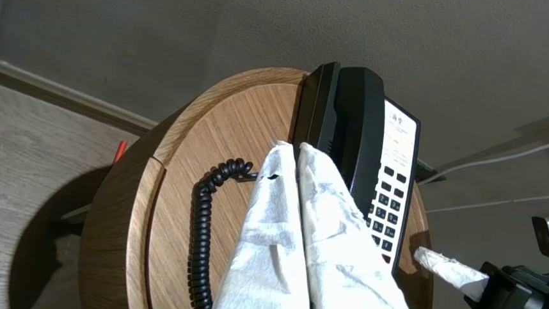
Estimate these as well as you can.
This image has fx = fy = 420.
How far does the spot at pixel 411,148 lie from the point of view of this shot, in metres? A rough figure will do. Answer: That's 0.49 m.
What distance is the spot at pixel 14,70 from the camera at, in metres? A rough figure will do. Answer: The depth is 0.76 m.
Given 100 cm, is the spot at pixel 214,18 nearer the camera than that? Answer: Yes
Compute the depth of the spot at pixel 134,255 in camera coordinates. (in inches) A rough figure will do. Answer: Roughly 12 in from the viewpoint.
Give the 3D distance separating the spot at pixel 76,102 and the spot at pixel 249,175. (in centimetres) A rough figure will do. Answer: Approximately 61 cm.
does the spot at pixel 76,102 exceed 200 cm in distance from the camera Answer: No
